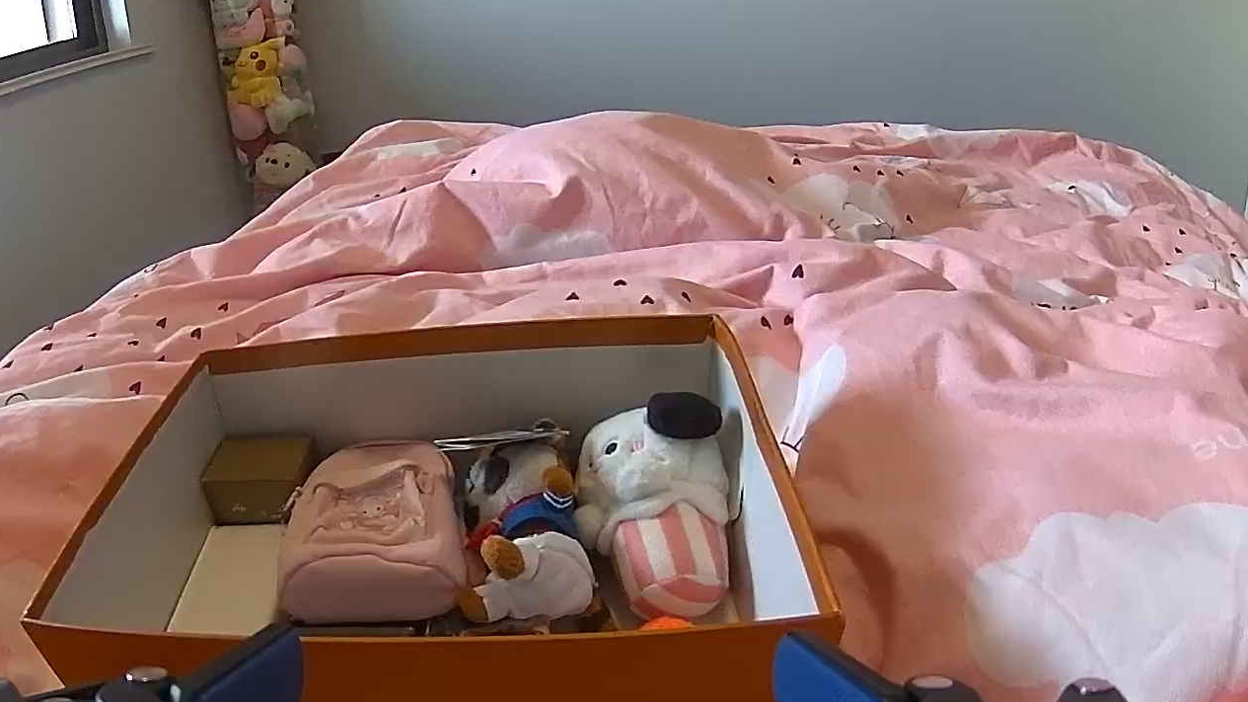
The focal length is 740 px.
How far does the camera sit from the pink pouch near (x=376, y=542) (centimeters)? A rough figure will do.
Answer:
approx. 34 centimeters
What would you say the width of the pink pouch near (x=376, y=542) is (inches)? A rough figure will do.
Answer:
approx. 4 inches
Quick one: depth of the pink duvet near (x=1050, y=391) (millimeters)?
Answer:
approx. 320 millimeters
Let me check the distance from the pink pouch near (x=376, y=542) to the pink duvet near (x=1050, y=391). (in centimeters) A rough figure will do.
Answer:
approx. 35 centimeters
